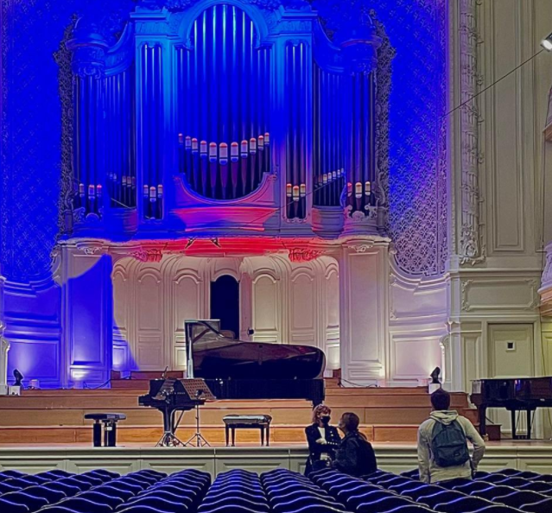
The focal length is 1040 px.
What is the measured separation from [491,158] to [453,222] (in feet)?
3.78

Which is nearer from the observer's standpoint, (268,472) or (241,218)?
(268,472)

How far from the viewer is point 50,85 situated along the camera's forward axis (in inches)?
719

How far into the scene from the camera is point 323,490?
743cm

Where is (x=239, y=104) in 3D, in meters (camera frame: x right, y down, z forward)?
(-0.62, -2.61, 17.82)

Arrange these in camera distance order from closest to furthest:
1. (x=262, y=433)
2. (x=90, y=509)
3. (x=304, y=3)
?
(x=90, y=509), (x=262, y=433), (x=304, y=3)

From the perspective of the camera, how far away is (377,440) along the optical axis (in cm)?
1376

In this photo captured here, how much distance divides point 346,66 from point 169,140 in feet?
10.9

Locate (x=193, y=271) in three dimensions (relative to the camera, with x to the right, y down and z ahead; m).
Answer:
(-1.49, 0.27, 18.88)

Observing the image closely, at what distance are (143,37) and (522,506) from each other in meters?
13.8

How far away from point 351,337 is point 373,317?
20.2 inches

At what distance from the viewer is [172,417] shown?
12.6 meters

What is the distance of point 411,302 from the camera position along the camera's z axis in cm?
1757

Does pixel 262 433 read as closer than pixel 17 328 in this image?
Yes

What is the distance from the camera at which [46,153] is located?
18.1 metres

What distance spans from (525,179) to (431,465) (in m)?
9.40

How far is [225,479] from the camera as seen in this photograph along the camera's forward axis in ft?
27.0

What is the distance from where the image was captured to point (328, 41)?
1811 cm

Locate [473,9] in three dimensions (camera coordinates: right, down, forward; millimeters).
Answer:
(3112, -3897, 16526)

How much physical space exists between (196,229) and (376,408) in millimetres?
4445

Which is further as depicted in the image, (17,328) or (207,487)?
(17,328)

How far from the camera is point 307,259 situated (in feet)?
58.8

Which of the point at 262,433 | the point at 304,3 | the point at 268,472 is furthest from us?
the point at 304,3
